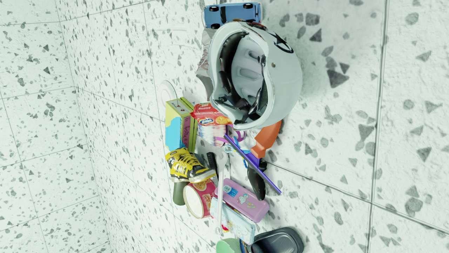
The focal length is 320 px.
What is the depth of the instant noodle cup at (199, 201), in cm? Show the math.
Edge pixels: (200, 182), (200, 218)
Real size parallel to the image plane: about 14.4 cm
Size in pixels = 218 - 182 = 36 px
Distance = focal length * real size / size in pixels = 320 * 14.4 / 36 = 128.0 cm
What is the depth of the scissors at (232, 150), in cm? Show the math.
Edge pixels: (224, 147), (248, 165)
Real size parallel to the image plane: about 9.3 cm
Size in pixels = sqrt((248 - 224)^2 + (165 - 147)^2) = 30 px
Distance = focal length * real size / size in pixels = 320 * 9.3 / 30 = 99.2 cm
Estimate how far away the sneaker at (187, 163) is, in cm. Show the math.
Edge pixels: (169, 171), (215, 171)
Real size parallel to the image plane: about 16.2 cm
Size in pixels = 215 - 169 = 46 px
Distance = focal length * real size / size in pixels = 320 * 16.2 / 46 = 112.7 cm
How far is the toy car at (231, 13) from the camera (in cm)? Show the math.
Edge pixels: (202, 18), (261, 12)
Real size parallel to the image plane: about 15.1 cm
Size in pixels = sqrt((261 - 202)^2 + (18 - 12)^2) = 59 px
Distance = focal length * real size / size in pixels = 320 * 15.1 / 59 = 81.9 cm
